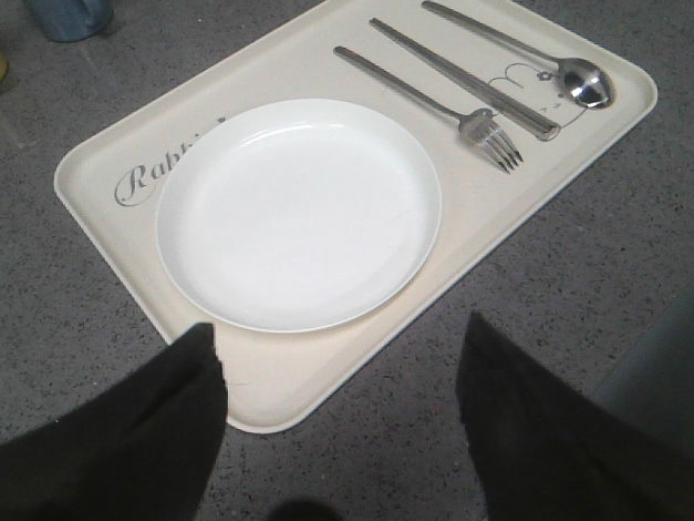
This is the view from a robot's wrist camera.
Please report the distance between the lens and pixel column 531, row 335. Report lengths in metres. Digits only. 0.310
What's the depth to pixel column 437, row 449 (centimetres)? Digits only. 28.2
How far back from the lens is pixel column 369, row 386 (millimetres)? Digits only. 302
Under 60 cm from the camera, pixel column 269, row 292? yes
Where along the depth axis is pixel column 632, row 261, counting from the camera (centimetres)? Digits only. 32.8
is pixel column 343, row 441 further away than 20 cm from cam yes
